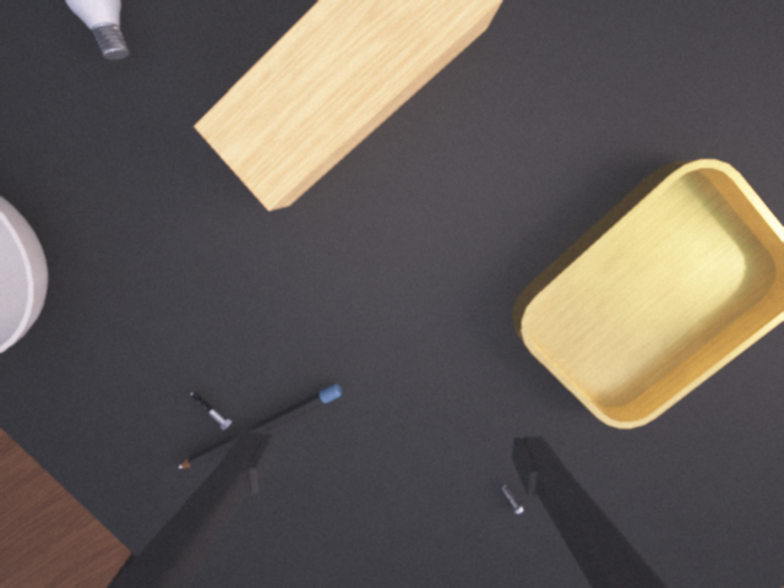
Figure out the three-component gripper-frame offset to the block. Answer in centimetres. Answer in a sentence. That's 3.1 cm to the left, 13.8 cm up and 10.0 cm forward.
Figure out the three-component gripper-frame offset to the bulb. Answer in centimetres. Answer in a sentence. That's 15.9 cm to the left, 17.5 cm up and 12.6 cm forward.
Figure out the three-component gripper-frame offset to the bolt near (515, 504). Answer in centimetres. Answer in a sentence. That's 9.3 cm to the right, 14.7 cm down and 13.9 cm forward.
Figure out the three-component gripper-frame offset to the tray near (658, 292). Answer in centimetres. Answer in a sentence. That's 17.5 cm to the right, 2.1 cm up and 13.9 cm forward.
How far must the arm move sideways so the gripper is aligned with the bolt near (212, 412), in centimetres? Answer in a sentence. It's 13.3 cm to the left.
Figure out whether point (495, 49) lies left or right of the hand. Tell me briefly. Confirmed: right.
